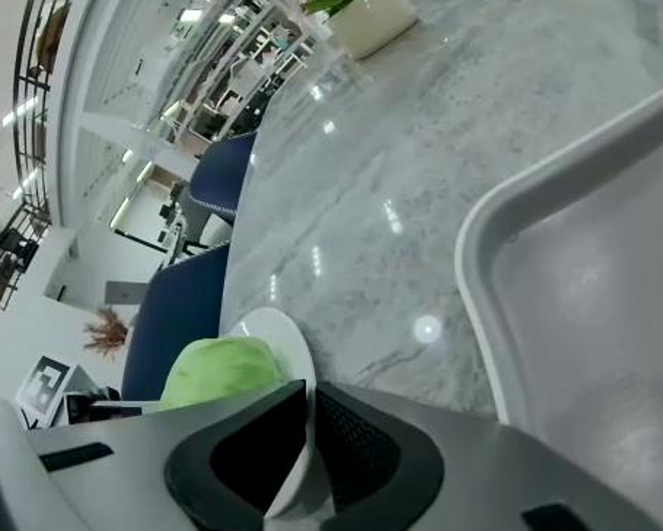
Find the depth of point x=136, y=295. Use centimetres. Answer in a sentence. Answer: The camera is separated from point x=136, y=295 by 95.0 cm.
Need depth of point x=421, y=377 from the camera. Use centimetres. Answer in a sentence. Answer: The camera sees point x=421, y=377 at a depth of 8.6 cm.
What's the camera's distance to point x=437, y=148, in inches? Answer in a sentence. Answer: From the lens, point x=437, y=148 is about 5.0 in away.
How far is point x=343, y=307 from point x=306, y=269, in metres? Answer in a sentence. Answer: Point x=306, y=269 lies at a distance from point x=343, y=307 of about 0.051 m.
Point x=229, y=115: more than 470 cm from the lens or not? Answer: no
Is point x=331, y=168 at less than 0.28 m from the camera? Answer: yes
